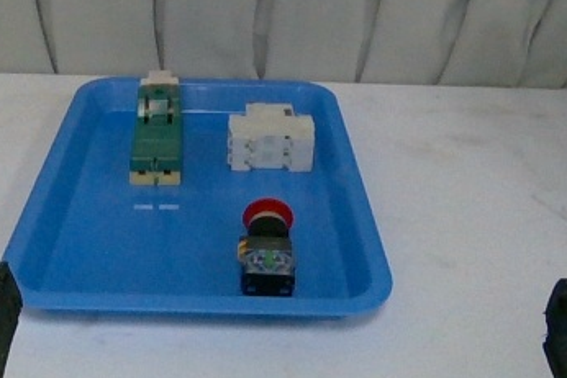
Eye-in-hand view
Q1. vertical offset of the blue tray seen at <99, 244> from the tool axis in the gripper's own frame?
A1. 25.5 cm down

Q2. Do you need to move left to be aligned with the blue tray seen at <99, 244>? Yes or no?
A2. yes

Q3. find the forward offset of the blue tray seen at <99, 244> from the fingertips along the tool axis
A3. 31.7 cm

